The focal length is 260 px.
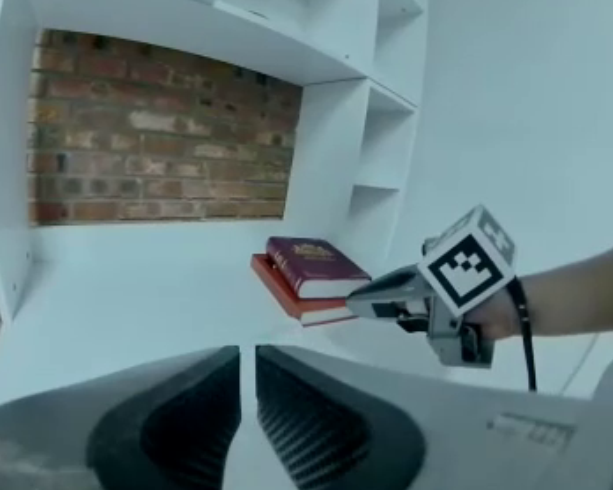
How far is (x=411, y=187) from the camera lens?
838 mm

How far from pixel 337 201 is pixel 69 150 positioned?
67.1 centimetres

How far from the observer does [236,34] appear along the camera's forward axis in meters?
0.38

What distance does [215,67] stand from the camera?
1.899 feet

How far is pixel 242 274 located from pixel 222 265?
6.0 centimetres

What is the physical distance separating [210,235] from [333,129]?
1.422ft

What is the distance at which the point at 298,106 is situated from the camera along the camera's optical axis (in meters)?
0.81

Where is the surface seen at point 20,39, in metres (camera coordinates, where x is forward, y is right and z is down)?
(0.175, -0.419, -0.311)

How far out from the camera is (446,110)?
2.423 ft

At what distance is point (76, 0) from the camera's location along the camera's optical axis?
0.20m

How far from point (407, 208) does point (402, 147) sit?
0.20 meters

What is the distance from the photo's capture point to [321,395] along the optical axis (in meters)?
0.08

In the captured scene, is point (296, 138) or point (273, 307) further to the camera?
point (296, 138)

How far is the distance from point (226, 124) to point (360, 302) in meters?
0.60

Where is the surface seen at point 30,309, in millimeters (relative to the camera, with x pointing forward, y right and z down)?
(282, -433, 125)

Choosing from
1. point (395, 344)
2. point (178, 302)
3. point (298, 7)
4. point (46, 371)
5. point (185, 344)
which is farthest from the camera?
point (298, 7)

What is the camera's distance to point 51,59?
0.31m

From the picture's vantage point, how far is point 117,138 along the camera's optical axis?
0.48m

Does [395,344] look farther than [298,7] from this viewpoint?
No

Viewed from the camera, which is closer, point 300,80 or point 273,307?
point 273,307

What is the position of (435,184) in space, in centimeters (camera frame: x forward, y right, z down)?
(81.1, 41.0, -17.9)

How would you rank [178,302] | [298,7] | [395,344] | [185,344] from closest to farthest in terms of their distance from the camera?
1. [185,344]
2. [178,302]
3. [395,344]
4. [298,7]

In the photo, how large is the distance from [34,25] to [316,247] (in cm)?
76.7
